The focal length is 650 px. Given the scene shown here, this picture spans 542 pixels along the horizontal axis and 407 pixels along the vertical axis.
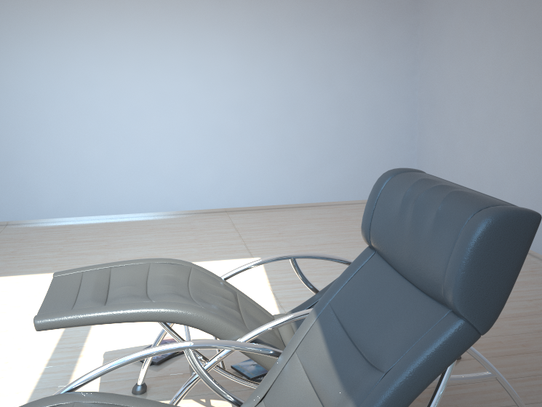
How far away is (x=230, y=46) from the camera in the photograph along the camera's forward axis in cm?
704

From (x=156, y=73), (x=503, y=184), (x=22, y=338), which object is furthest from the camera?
(x=156, y=73)

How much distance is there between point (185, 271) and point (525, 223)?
5.90 feet

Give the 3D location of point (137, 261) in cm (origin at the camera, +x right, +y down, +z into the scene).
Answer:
(-63, 28, 305)

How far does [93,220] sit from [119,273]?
170 inches

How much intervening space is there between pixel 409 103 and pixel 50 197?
4205 millimetres

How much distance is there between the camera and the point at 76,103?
270 inches

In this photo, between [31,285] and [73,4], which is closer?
[31,285]

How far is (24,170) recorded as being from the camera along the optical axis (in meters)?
6.88

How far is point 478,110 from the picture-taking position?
6212mm

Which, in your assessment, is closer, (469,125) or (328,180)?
(469,125)

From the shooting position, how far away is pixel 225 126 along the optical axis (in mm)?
7200

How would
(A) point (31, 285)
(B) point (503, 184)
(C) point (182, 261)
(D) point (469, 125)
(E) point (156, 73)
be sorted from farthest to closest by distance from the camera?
(E) point (156, 73) → (D) point (469, 125) → (B) point (503, 184) → (A) point (31, 285) → (C) point (182, 261)

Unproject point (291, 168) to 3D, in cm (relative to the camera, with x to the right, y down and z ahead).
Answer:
(23, -40, 744)

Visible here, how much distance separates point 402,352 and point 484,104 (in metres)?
4.89

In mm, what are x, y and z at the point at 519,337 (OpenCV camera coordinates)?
(1478, 795, 3853)

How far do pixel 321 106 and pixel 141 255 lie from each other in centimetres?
286

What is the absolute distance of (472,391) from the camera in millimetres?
3233

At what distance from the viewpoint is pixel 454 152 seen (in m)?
6.75

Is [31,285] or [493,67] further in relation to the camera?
[493,67]

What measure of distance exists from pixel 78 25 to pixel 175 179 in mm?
1915

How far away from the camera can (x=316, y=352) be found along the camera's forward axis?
6.93 ft

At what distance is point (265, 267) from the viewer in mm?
5294
